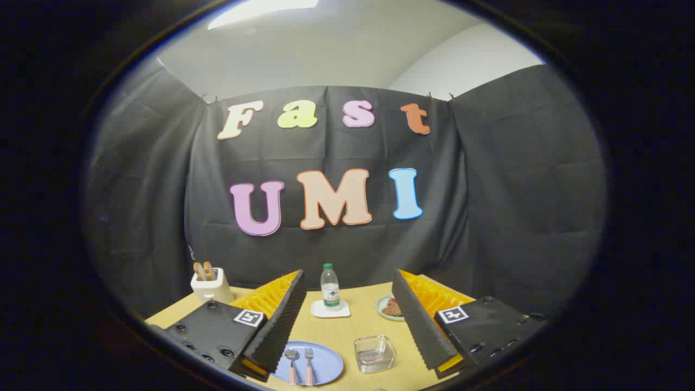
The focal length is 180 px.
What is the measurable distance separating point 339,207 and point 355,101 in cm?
71.7

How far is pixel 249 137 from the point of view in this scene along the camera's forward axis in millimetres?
798

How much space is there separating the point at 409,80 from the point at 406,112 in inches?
38.64

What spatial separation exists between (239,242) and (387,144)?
970 mm

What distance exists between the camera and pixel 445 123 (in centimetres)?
91.4

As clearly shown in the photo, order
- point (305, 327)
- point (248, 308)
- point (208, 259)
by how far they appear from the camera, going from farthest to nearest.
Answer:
1. point (208, 259)
2. point (305, 327)
3. point (248, 308)

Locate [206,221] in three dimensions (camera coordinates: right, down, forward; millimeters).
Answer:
(-785, 121, 731)

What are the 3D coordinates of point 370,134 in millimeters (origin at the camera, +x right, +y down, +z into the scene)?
(108, -412, 880)

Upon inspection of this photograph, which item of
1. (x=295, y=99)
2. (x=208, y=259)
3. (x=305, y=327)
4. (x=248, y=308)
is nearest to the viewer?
(x=248, y=308)

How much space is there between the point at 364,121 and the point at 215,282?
1080 mm

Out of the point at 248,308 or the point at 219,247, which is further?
the point at 219,247

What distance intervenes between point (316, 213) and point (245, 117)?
2.562 ft

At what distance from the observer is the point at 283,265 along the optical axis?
0.777 m

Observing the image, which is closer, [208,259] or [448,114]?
[208,259]

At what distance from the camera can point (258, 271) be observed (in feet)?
2.482

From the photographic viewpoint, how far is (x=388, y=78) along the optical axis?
5.462 ft

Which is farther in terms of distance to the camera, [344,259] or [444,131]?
[444,131]

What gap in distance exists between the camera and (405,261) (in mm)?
842

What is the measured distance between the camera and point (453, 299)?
79 millimetres

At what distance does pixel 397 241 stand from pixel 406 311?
801mm

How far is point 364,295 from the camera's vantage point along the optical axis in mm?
660

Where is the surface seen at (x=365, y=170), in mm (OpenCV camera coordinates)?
(76, -182, 862)

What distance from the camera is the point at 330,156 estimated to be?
84.6 centimetres
